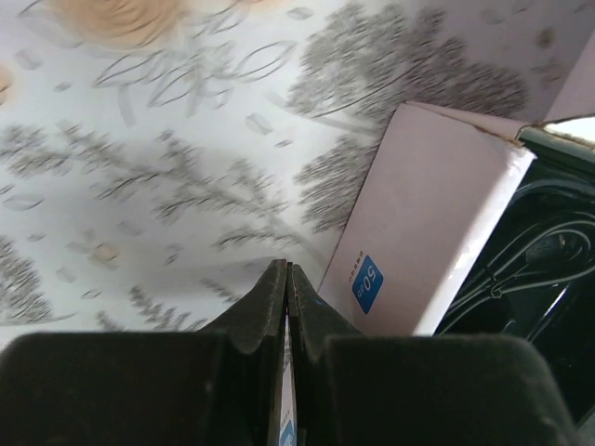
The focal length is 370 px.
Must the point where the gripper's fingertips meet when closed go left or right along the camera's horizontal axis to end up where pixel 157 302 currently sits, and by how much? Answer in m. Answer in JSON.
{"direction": "left", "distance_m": 0.055}

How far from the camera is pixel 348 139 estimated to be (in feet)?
0.443

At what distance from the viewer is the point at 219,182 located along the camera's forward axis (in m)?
0.135

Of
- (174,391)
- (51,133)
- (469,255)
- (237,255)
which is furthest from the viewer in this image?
(237,255)

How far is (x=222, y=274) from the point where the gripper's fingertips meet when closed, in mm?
27

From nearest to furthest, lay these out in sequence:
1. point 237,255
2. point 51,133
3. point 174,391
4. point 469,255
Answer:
point 174,391
point 469,255
point 51,133
point 237,255

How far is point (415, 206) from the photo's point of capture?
0.373 ft

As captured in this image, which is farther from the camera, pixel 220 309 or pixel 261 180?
pixel 220 309

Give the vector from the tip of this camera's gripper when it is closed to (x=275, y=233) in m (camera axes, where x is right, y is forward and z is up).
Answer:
(-0.005, -0.001, 0.015)

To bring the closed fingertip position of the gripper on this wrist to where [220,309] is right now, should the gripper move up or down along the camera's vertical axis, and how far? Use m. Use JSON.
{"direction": "down", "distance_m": 0.019}

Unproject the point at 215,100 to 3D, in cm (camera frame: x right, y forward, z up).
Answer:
(-2.5, 12.2, 4.2)

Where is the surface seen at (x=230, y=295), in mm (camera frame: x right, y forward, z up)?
(-26, 158, -30)

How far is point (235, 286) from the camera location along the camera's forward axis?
0.156 meters

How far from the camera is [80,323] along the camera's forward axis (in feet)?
0.502

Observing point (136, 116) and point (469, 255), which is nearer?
point (469, 255)

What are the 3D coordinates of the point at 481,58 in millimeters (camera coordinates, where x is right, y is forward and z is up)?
(68, 129, 60)

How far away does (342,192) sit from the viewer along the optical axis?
144mm

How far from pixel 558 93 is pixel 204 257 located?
0.501ft

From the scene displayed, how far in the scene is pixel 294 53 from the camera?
119 millimetres

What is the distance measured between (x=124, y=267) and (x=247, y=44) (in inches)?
3.76

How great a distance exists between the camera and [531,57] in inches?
5.18

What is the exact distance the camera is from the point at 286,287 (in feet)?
0.379

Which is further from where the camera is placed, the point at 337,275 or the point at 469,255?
the point at 337,275

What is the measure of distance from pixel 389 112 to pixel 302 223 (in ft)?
0.174

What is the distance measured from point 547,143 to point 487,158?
1.3cm

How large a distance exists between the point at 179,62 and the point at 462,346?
0.379ft

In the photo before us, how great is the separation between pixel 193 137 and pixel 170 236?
1.58 inches
